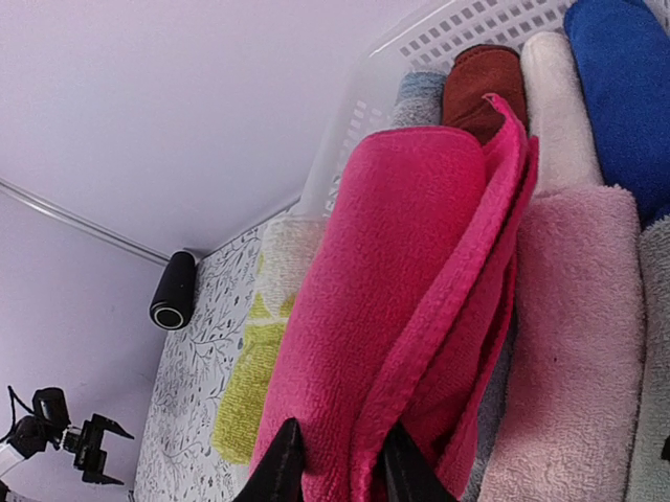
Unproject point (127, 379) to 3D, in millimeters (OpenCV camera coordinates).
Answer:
(-615, 383, 877)

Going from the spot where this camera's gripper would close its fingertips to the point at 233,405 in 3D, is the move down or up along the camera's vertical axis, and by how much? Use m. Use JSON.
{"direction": "down", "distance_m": 0.025}

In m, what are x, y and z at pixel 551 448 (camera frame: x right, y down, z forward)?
(0.074, 0.069, 0.094)

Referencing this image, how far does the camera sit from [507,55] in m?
0.196

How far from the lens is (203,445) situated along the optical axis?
47.1cm

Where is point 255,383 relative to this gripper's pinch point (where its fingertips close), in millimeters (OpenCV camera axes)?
(-39, 11, 64)

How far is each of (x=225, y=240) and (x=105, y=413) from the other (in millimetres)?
649

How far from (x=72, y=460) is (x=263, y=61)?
110.9cm

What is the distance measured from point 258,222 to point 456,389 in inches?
23.26

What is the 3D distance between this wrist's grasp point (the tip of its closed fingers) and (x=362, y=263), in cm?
4.9

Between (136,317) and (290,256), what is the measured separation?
3.203ft

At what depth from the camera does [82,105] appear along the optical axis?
41.4cm

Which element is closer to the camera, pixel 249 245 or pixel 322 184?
pixel 322 184

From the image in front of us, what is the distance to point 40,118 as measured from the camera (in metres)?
0.452

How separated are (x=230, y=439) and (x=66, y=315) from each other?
979 millimetres

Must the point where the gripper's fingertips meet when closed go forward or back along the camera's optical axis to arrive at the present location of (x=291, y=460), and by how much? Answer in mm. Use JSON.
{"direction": "back", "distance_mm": 23}

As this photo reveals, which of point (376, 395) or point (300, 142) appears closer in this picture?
point (376, 395)

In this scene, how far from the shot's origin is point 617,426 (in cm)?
8.3

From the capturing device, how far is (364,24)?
269 millimetres

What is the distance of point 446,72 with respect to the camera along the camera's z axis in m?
0.250

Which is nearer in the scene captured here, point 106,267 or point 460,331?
point 460,331

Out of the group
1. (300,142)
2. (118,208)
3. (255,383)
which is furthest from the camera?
(118,208)

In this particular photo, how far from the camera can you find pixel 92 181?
0.636 m

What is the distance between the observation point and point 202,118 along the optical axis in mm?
418

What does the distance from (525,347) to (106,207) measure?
911 millimetres

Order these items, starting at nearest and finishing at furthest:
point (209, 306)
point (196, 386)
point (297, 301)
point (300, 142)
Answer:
point (297, 301) → point (300, 142) → point (196, 386) → point (209, 306)

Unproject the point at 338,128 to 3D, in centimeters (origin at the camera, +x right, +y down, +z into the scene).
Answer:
(0.2, -9.1, 26.0)
